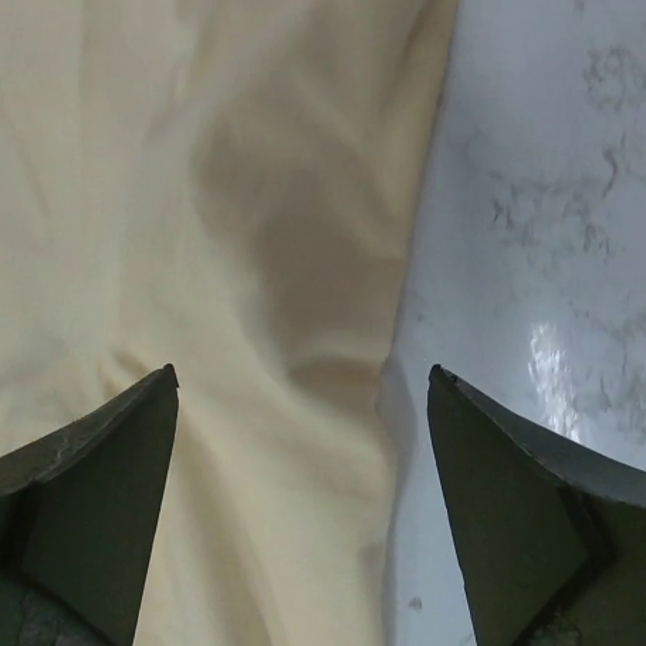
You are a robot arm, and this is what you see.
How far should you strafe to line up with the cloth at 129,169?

Close to 6.7 cm left.

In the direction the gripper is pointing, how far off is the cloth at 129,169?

Looks like 9.9 cm.

